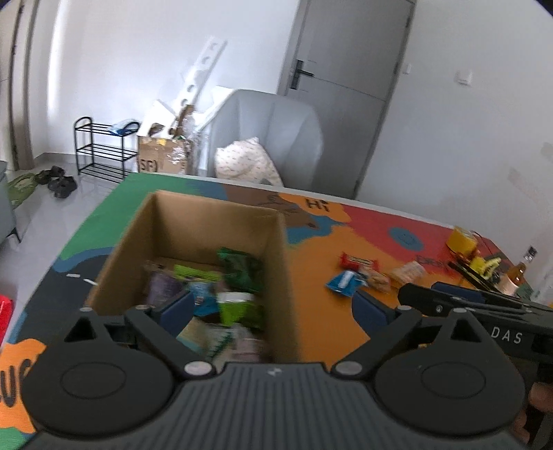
Q1. Point 279,253 or the blue packet at 344,282: which one is nearer the camera? Tell me briefly.
A1. Point 279,253 is closer.

Q2. Which is nearer to us in this shot, the grey armchair at 269,135 or the red bar at 358,261? Tell me briefly.
A2. Pretty sure it's the red bar.

Q3. Where along the depth axis is the black rack at 100,152, counting from the camera? Round it. Tell me briefly.
A3. The camera is 1.9 m from the black rack at 100,152.

